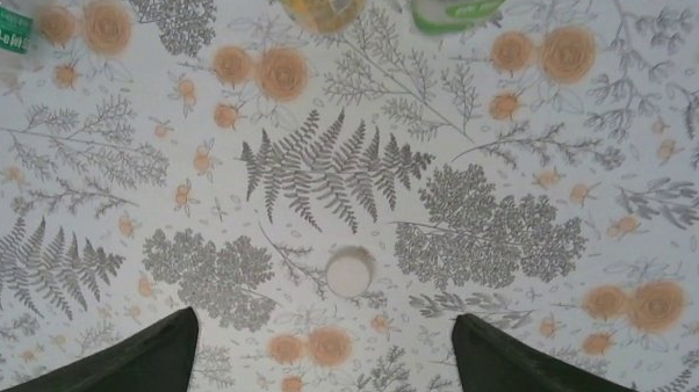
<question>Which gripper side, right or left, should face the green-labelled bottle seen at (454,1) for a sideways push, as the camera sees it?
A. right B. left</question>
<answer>A.</answer>
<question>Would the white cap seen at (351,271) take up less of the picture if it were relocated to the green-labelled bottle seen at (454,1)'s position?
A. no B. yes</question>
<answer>A.</answer>
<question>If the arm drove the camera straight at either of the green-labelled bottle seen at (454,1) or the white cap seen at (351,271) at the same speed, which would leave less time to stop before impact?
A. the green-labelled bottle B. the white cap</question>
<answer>A.</answer>
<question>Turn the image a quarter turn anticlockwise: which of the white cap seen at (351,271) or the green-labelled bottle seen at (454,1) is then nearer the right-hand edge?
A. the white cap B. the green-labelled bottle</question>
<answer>A.</answer>
